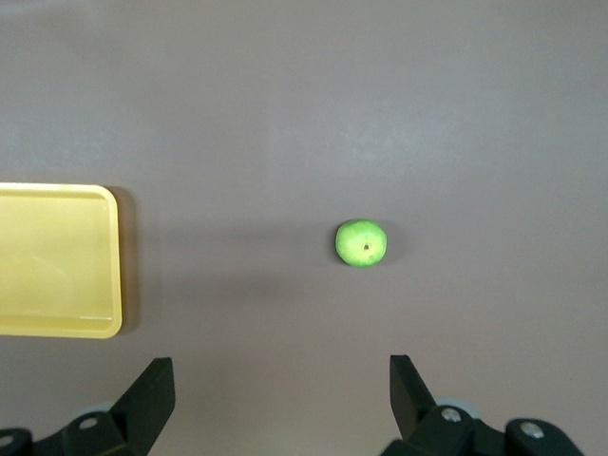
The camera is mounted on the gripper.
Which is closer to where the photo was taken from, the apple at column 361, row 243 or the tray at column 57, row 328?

apple

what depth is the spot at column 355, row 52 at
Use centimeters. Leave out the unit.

57.1

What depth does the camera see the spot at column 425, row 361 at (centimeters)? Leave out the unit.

63.6

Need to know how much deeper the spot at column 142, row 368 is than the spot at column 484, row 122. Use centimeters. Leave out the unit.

8.7

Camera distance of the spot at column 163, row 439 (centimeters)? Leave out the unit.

68.2

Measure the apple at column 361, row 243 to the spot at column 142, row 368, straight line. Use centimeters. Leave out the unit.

45.8

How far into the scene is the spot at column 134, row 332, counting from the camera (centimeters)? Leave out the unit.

65.4

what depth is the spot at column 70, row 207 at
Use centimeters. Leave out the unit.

62.5

